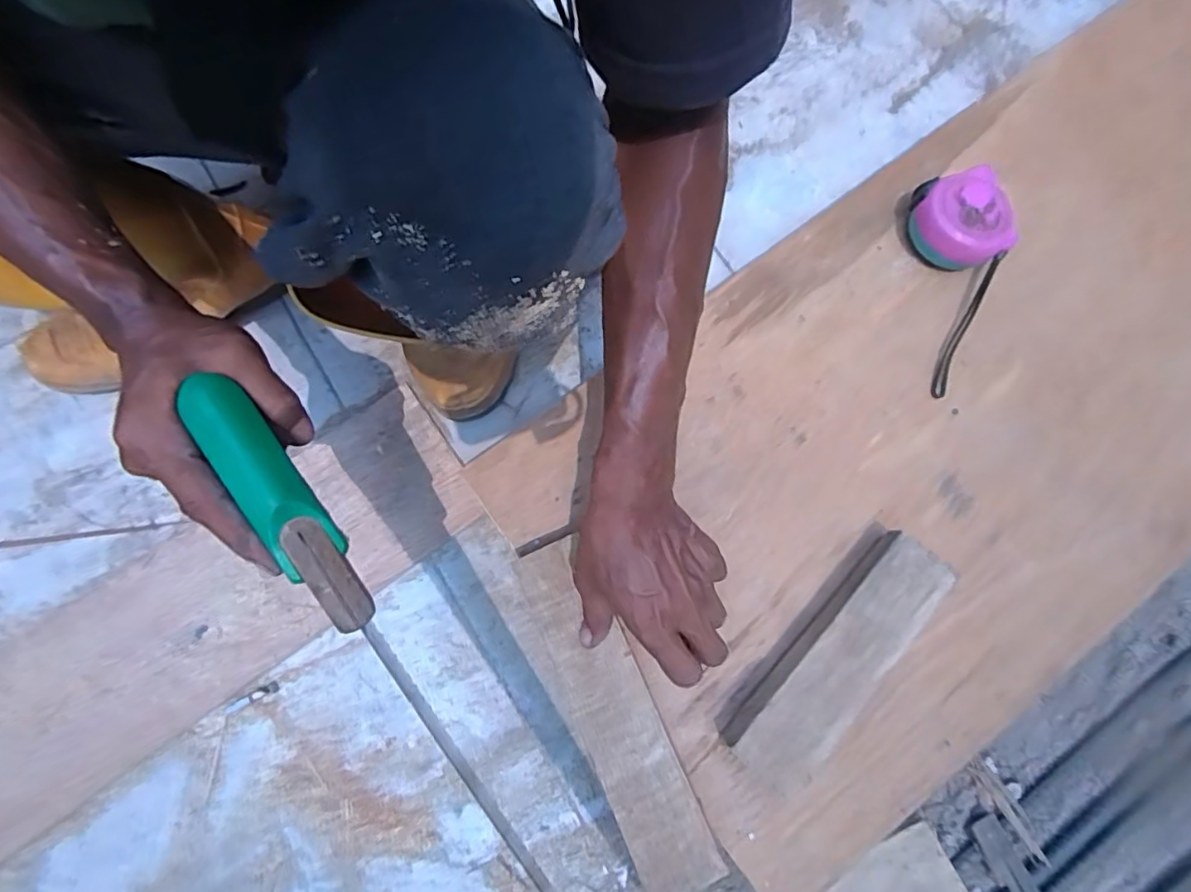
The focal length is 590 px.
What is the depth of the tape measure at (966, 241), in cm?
49.8
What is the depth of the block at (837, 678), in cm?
43.1
